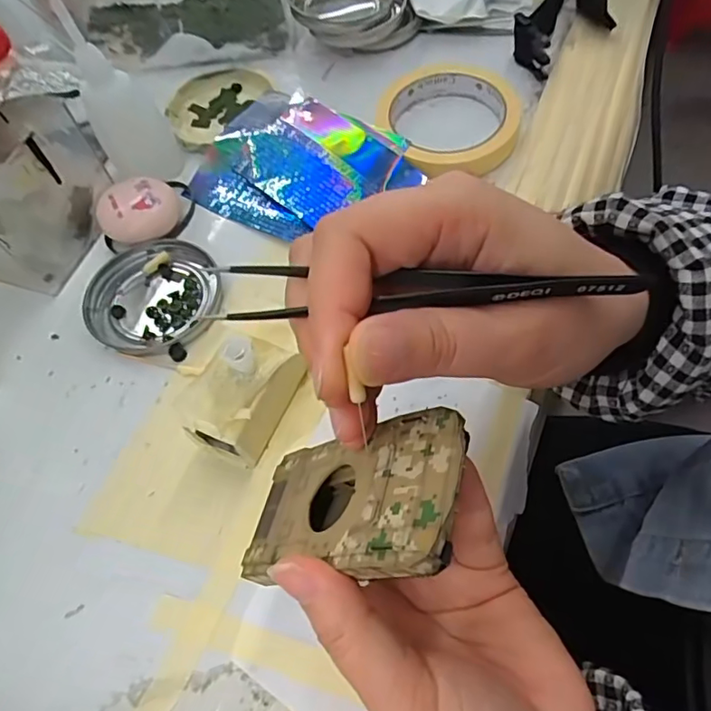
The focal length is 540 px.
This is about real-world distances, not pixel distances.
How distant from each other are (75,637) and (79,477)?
0.262 feet

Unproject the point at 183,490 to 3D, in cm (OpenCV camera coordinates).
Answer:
(-8.7, 7.1, 28.5)

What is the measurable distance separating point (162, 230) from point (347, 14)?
0.23 meters

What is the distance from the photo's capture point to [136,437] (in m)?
0.31

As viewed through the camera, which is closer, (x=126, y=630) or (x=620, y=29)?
(x=126, y=630)

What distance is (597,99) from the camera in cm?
38.7

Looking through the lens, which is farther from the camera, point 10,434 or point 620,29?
point 620,29

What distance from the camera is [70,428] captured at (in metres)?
0.32

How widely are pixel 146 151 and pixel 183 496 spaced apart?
23.7 cm

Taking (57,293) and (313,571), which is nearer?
(313,571)

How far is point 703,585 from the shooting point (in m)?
0.22

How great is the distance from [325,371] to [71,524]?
0.21 m

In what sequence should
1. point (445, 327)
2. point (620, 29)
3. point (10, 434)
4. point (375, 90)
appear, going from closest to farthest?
point (445, 327) < point (10, 434) < point (620, 29) < point (375, 90)

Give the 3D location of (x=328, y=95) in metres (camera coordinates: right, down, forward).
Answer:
(-0.018, -0.211, 0.475)

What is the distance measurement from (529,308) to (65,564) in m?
0.26

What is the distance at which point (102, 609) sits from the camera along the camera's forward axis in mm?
263

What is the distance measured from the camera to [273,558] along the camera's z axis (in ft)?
0.61

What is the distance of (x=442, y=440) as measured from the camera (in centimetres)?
15.5

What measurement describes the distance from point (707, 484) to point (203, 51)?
465 mm

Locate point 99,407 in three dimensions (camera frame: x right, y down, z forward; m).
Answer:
(-0.140, 0.031, 0.320)

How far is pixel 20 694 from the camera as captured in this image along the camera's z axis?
0.813 ft

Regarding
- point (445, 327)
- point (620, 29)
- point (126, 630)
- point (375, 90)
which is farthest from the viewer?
point (375, 90)

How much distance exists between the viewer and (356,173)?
366 millimetres
